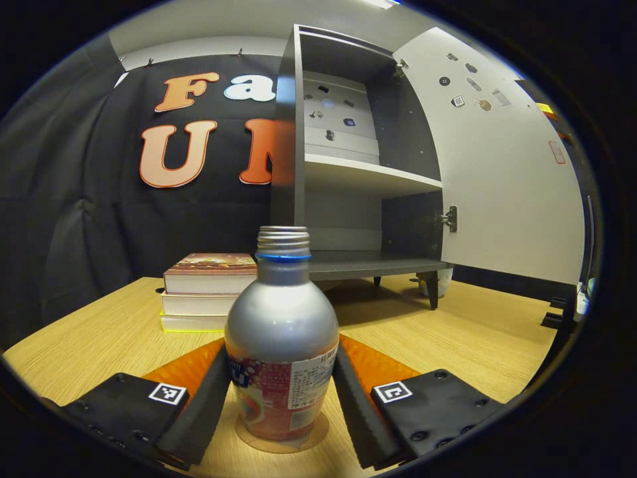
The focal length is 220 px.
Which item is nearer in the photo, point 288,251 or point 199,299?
point 288,251

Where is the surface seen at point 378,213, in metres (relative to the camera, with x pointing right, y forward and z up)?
(0.193, 0.652, 0.091)

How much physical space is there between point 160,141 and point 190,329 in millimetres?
747

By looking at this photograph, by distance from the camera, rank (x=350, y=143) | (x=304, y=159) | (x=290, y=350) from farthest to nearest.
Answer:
(x=350, y=143), (x=304, y=159), (x=290, y=350)

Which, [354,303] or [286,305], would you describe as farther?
[354,303]

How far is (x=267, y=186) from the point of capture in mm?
682

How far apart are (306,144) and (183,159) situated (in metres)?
0.44

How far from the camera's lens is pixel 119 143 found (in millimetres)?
475

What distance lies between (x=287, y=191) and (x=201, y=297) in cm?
25.5

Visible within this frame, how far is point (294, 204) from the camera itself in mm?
301

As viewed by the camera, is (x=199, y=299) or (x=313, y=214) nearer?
(x=199, y=299)

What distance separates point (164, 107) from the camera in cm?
52.6

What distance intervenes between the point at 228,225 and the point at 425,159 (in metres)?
0.64

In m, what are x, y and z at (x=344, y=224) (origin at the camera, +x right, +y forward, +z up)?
(0.078, 0.618, 0.049)

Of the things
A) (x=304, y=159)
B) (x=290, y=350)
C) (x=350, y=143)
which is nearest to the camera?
(x=290, y=350)

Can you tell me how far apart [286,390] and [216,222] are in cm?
67.2

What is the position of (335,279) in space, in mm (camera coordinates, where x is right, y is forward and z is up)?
(28, 330, -72)

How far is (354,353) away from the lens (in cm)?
11.2

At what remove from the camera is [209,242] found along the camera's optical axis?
65.3cm

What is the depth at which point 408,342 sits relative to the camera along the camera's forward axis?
0.31 meters

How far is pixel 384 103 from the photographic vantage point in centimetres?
57.9

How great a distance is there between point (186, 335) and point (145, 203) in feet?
2.00

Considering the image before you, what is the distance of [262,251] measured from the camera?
0.328ft
